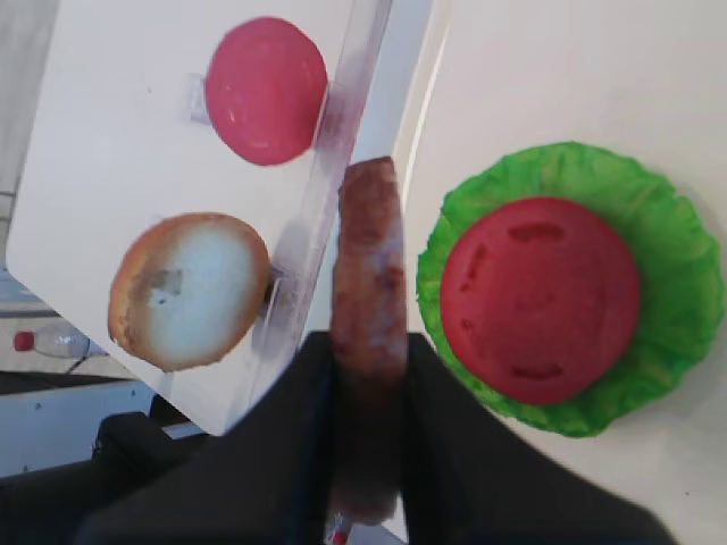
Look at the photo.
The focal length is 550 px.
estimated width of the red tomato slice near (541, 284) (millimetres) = 81
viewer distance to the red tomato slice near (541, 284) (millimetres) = 222
